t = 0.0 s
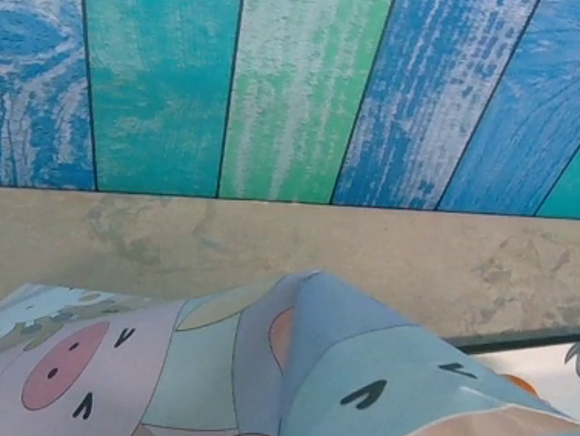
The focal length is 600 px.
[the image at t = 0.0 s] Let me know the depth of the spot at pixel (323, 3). 38.9 cm
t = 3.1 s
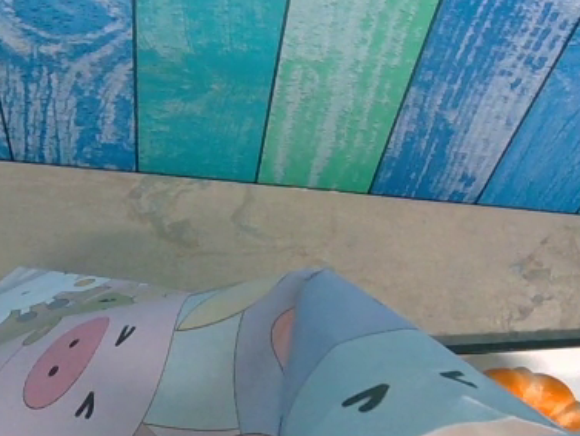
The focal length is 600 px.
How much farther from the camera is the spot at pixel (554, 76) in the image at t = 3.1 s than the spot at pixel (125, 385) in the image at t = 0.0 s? 28.0 cm
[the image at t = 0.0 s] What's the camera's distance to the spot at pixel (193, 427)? 13.2 cm
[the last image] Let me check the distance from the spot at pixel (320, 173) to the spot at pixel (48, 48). 21.7 cm
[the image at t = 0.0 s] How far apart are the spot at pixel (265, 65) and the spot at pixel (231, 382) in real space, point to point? 31.0 cm
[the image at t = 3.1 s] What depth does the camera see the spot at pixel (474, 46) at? 41.7 cm
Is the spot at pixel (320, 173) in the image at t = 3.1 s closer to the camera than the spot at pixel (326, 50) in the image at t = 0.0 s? no
